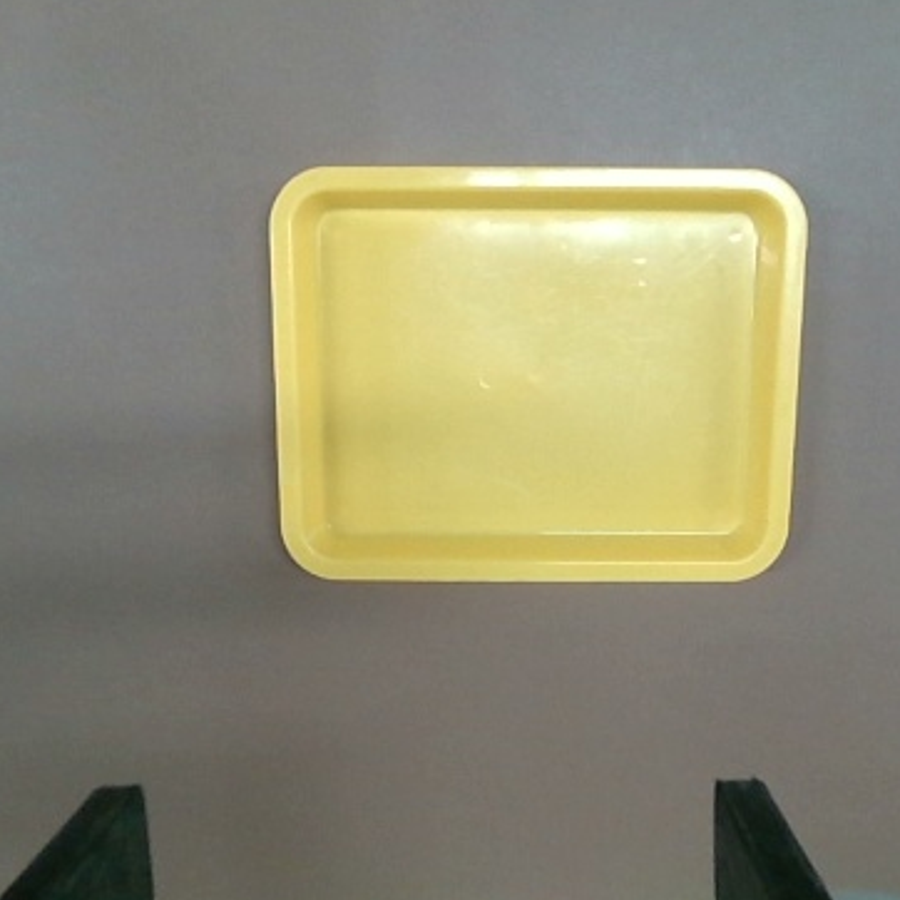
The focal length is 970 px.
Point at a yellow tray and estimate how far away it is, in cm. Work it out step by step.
Position in the image: (535, 364)
Edges: (278, 372), (797, 376)
Span in the image = sqrt((797 - 278)**2 + (376 - 372)**2) = 519 px
True span ~ 33.3 cm
Depth = focal length * true span / span in the image = 970 * 33.3 / 519 = 62.2 cm
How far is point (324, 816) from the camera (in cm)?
70.1
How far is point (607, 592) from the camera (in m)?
0.67
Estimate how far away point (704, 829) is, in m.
0.70
